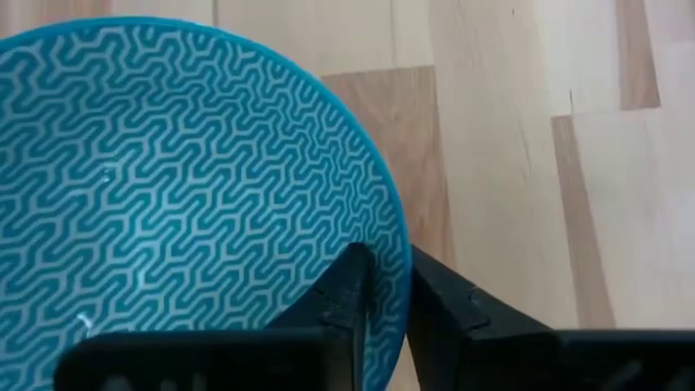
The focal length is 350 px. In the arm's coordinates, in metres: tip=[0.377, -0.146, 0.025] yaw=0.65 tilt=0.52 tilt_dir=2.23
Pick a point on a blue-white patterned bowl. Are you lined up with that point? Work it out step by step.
Blue-white patterned bowl: at (197, 183)
Where the gripper would land: (383, 260)
Offset right in the picture ≈ -0.062 m
Offset up in the picture ≈ 0.026 m
Picture right, in the arm's axes = (cos(yaw), sin(yaw)) = (cos(0.65), sin(0.65)) = (0.796, 0.605)
Picture up, in the arm's axes = (-sin(yaw), cos(yaw)) = (-0.605, 0.796)
Move = offset right · picture right + offset up · picture up = -0.062 · (0.796, 0.605) + 0.026 · (-0.605, 0.796) = (-0.065, -0.017) m
New position = tip + move = (0.377, -0.146) + (-0.065, -0.017) = (0.312, -0.163) m
Length of the move = √((-0.065)² + (-0.017)²) = 0.067 m
Lined up (within 0.02 m)? 0.067 ≥ 0.02, so no
